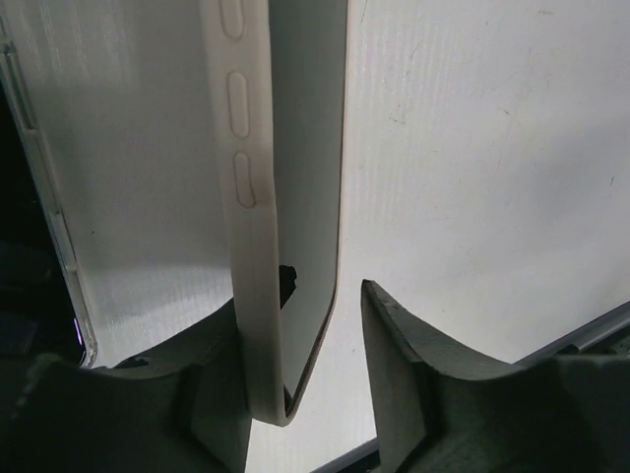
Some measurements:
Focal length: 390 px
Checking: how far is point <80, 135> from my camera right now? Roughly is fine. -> 11 centimetres
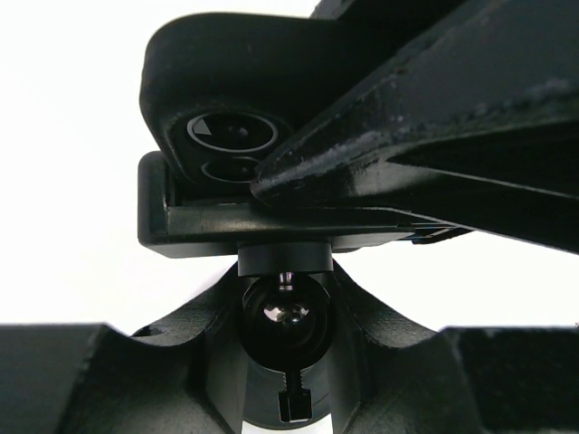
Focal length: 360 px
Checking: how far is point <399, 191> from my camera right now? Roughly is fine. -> 7 centimetres
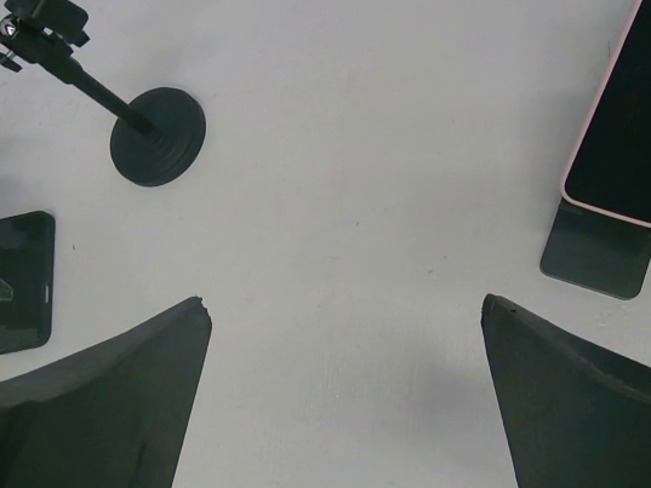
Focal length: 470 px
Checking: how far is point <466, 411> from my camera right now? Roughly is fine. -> 34 centimetres
